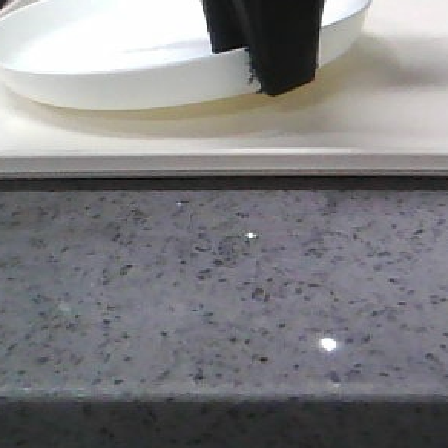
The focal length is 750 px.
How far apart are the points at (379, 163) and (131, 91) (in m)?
0.10
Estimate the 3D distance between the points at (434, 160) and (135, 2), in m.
0.24
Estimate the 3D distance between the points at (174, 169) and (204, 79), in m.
0.04
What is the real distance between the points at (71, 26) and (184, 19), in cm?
6.4
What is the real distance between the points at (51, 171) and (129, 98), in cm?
4.1
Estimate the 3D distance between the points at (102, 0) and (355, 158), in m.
0.23
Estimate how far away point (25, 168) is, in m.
0.26
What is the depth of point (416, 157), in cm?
26.0
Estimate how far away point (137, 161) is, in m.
0.26
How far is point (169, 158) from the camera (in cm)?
26.1
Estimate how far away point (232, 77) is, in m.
0.29
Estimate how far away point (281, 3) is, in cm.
27.9
